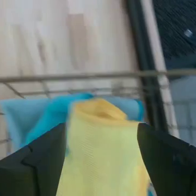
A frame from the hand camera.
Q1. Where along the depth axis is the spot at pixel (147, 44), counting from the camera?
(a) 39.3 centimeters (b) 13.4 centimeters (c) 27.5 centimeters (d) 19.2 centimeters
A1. c

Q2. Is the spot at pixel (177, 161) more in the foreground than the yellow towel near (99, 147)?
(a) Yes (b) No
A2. a

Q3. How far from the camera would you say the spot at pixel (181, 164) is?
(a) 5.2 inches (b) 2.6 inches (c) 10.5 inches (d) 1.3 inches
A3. b

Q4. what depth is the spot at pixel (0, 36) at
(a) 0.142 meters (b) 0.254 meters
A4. b

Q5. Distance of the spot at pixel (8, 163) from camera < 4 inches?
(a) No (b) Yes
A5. b

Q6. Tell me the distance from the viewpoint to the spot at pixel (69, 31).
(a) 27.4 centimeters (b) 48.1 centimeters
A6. a

